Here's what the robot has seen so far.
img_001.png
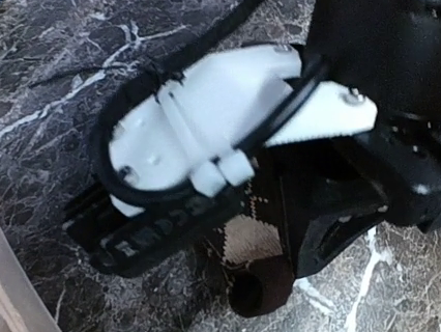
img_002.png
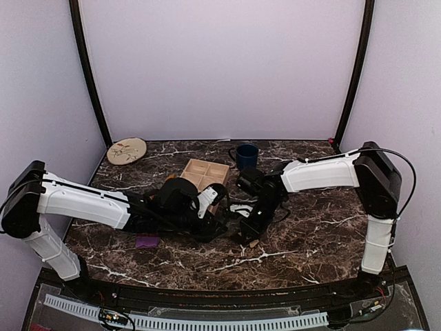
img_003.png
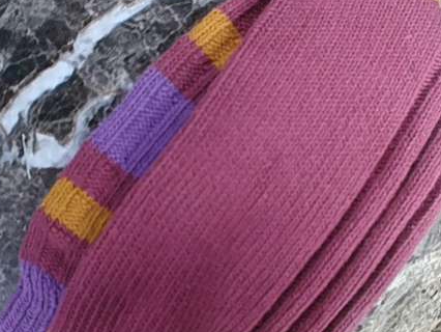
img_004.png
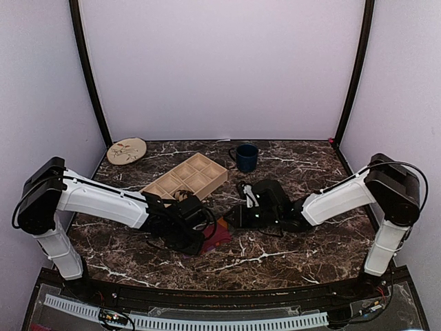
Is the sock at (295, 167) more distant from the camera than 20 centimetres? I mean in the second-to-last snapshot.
Nope.
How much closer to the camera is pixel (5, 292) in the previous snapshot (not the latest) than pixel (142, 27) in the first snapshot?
18.9 centimetres.
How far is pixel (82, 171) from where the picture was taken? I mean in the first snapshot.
20.9 centimetres.
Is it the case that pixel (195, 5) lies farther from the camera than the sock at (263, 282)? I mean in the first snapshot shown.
Yep.
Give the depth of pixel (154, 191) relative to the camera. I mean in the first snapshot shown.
8.3 centimetres.
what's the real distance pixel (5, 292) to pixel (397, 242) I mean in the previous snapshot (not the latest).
10.8 centimetres.
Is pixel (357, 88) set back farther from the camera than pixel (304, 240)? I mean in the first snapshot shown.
Nope.
